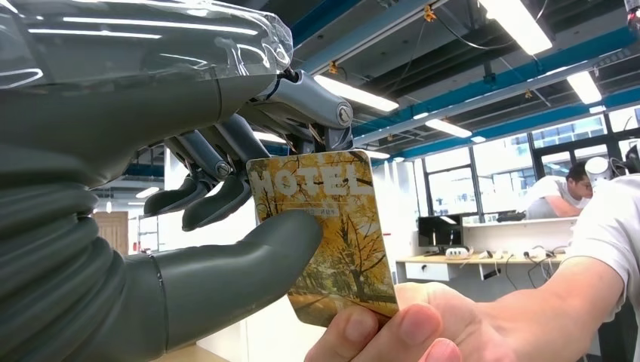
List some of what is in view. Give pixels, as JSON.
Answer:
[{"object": "yellow card", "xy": [327, 227]}]

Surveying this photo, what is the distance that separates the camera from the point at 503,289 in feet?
7.768

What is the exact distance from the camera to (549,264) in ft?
6.700

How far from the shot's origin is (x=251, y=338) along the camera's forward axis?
15.52 inches

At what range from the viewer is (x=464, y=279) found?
258.5cm

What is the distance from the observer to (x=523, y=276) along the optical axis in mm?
2261

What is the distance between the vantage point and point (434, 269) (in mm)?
2619
